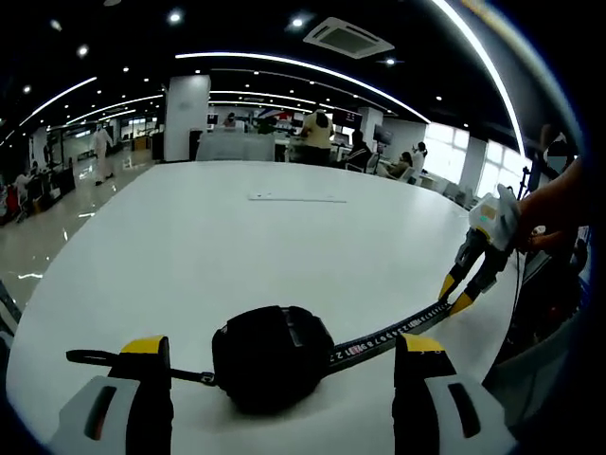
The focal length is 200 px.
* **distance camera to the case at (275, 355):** 10.1 cm.
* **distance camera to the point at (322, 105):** 519.2 cm.
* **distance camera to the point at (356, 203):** 58.0 cm.
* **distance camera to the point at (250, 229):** 36.2 cm.
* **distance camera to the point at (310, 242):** 35.2 cm.
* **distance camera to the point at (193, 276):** 24.2 cm.
